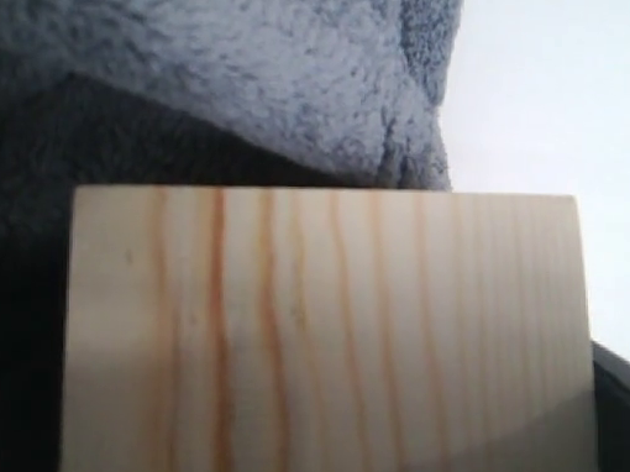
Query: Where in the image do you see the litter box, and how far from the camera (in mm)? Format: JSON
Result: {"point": null, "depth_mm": null}
